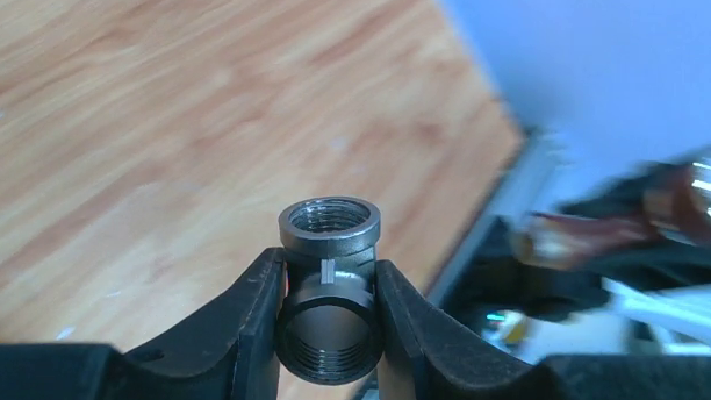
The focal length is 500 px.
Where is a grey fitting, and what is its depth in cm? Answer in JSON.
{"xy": [328, 333], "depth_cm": 11.7}
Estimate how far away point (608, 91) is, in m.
0.696
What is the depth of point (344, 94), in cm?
52.3
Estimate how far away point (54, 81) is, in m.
0.355
